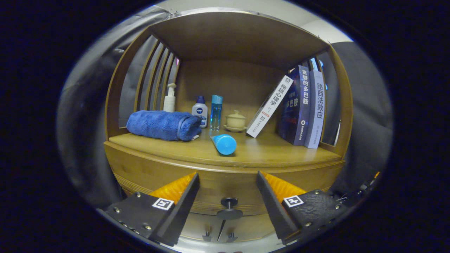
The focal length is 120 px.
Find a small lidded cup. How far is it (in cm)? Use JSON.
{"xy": [235, 121], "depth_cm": 38.0}
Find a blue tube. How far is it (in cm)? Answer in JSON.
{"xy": [224, 143], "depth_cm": 17.1}
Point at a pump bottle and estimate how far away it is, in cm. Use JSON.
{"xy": [170, 99], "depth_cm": 37.5}
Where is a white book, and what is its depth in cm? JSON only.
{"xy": [270, 106], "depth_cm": 30.9}
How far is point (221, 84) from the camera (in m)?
0.461
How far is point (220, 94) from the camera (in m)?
0.470
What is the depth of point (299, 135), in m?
0.264
